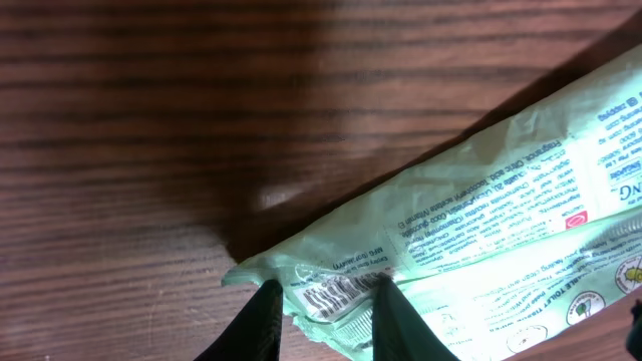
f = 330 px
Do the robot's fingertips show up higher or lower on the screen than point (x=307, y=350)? higher
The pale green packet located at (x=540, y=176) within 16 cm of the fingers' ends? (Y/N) Y
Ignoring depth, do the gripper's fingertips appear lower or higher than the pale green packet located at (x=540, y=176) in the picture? lower
